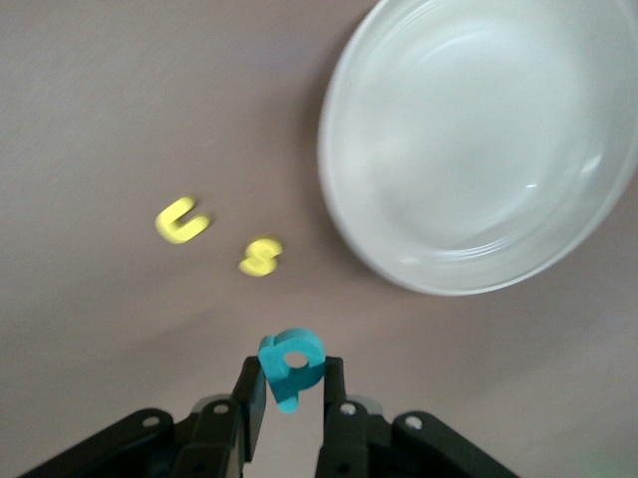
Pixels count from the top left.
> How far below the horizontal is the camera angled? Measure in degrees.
roughly 67 deg
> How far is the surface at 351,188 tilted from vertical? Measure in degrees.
roughly 47 deg
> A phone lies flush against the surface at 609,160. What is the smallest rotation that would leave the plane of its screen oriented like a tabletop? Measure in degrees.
roughly 46 deg
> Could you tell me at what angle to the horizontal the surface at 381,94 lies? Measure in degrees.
roughly 8 deg
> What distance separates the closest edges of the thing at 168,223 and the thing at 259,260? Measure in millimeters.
roughly 28 mm
